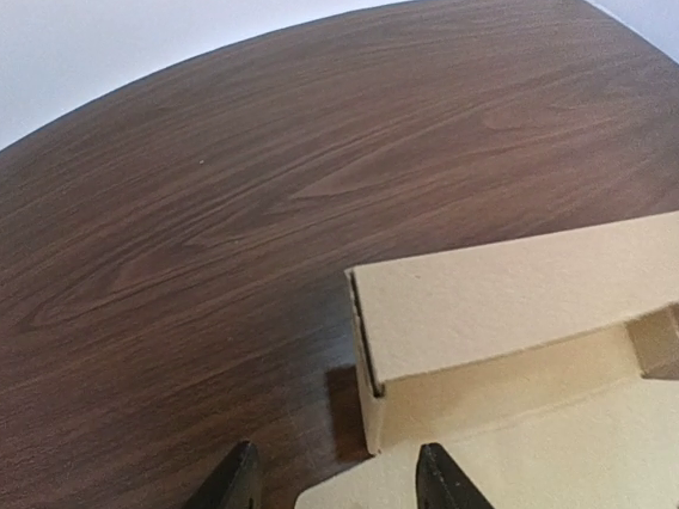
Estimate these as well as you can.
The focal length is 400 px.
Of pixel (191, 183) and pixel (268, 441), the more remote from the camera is pixel (191, 183).
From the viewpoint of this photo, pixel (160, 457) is 19 cm away.
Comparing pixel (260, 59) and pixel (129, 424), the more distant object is pixel (260, 59).
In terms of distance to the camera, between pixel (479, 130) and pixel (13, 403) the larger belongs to pixel (479, 130).
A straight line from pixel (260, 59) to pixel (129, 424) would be 38 cm long.
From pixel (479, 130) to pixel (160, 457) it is 35 cm.
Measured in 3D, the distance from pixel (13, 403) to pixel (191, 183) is 21 cm.
